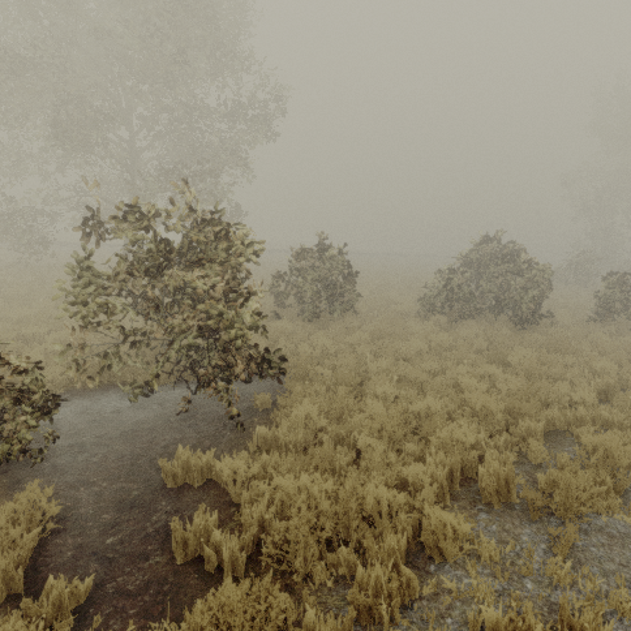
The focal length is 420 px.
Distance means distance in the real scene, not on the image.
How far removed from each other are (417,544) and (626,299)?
15.4 metres

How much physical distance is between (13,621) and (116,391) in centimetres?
545

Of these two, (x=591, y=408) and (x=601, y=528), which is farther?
(x=591, y=408)

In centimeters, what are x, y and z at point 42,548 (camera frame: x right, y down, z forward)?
(-267, 228, 462)

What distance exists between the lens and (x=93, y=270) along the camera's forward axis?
681 centimetres

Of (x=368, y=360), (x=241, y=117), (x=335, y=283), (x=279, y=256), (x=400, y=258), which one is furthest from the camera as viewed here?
(x=400, y=258)

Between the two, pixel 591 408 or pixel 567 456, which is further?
pixel 591 408

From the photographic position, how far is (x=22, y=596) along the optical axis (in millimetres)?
4070

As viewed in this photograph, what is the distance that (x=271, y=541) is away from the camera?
14.8ft

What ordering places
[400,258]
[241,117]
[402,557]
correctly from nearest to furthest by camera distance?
[402,557] < [241,117] < [400,258]

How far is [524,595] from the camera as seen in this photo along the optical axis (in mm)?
3764

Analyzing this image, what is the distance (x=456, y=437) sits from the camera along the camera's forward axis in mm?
5979

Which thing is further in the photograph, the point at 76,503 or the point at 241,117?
the point at 241,117

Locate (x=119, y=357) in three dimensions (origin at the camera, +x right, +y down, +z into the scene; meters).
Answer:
(-3.33, 0.70, 7.66)

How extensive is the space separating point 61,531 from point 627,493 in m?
6.71

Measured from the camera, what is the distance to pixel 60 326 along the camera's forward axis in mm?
11522

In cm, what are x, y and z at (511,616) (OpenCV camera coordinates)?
(152, 229, 324)

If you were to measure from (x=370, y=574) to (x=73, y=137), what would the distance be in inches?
778

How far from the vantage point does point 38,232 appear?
73.2 ft

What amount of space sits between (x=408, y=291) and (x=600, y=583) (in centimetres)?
1836

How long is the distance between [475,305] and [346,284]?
5877mm

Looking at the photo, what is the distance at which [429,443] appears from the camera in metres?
6.55

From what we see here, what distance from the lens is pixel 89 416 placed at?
7506 mm
